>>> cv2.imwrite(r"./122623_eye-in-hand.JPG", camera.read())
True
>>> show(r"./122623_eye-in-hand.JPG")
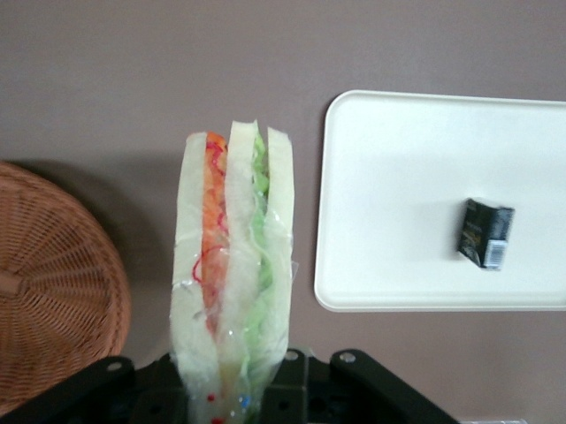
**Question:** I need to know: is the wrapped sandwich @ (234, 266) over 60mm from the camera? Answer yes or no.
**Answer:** yes

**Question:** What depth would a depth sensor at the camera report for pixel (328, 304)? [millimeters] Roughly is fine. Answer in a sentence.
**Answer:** It's 440mm away.

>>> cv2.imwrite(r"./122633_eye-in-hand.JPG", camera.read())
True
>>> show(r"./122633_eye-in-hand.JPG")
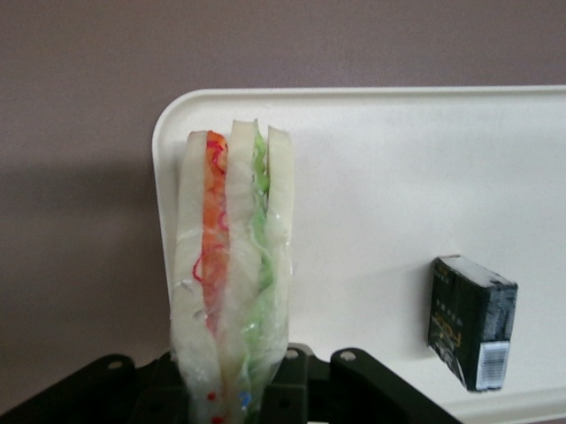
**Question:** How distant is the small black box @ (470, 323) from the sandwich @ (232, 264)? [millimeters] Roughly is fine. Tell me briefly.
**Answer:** Roughly 169mm.

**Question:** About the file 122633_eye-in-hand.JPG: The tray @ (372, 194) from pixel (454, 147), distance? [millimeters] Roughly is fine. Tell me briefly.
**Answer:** 65mm

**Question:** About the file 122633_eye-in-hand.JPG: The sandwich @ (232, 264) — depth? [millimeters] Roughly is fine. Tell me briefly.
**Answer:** Roughly 107mm.

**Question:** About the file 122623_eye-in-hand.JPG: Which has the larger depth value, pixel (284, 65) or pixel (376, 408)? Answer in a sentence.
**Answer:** The farther one is pixel (284, 65).

